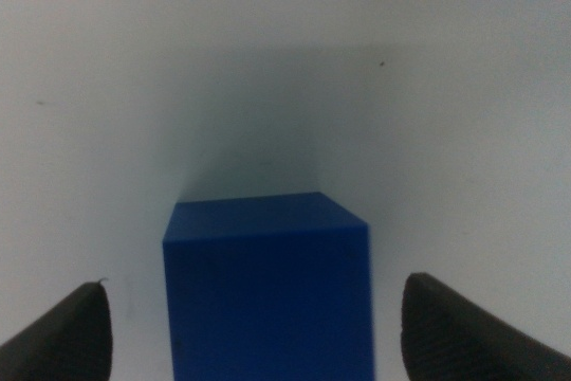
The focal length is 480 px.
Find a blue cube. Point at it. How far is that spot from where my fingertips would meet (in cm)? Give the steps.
Where the fingertips would meet: at (255, 315), depth ~ 11.9 cm
Blue cube: at (266, 286), depth ~ 12.4 cm
Forward = object depth - fingertip depth = 12.4 - 11.9 = 0.5 cm
Right of the fingertips ~ 0.3 cm
Down from the fingertips ~ -0.6 cm
Distance = sqrt(forward**2 + right**2 + down**2) = sqrt(0.5**2 + 0.3**2 + (-0.6)**2) = 0.8 cm
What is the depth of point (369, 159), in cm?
16.9
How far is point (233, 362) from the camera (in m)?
0.127
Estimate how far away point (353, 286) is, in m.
0.129
